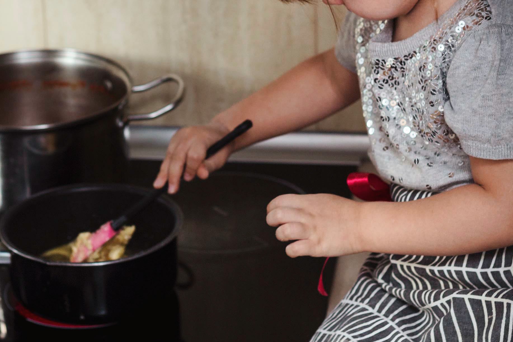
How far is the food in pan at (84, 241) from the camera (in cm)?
136.2
